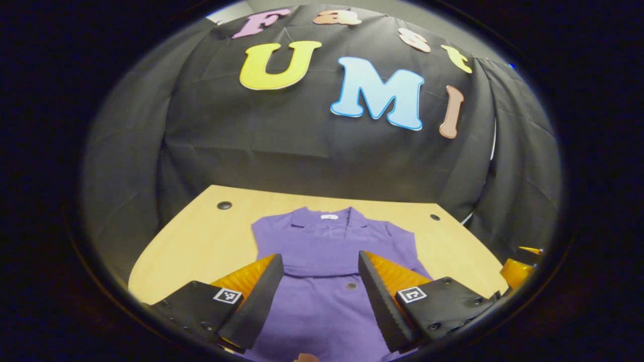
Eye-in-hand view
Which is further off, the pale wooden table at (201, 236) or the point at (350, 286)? I think the pale wooden table at (201, 236).
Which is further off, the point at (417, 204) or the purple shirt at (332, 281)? I think the point at (417, 204).
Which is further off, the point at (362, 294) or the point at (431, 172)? I think the point at (431, 172).
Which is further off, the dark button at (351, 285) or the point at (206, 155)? I think the point at (206, 155).
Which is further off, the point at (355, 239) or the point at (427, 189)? I think the point at (427, 189).
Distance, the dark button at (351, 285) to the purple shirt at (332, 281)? Around 45 millimetres.
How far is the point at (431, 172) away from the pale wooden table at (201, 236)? Estimated: 1012 millimetres.
